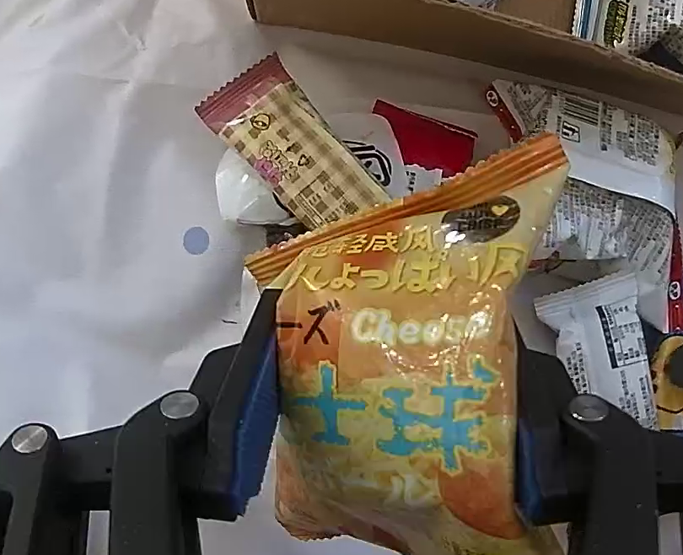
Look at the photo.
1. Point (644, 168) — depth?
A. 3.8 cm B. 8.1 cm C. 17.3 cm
C.
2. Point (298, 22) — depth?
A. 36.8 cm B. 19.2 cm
B.
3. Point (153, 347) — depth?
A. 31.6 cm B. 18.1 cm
B.
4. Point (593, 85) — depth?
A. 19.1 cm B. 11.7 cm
A.
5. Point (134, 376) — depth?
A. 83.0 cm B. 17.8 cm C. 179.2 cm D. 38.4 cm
B.
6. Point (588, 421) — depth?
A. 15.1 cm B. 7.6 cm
B.
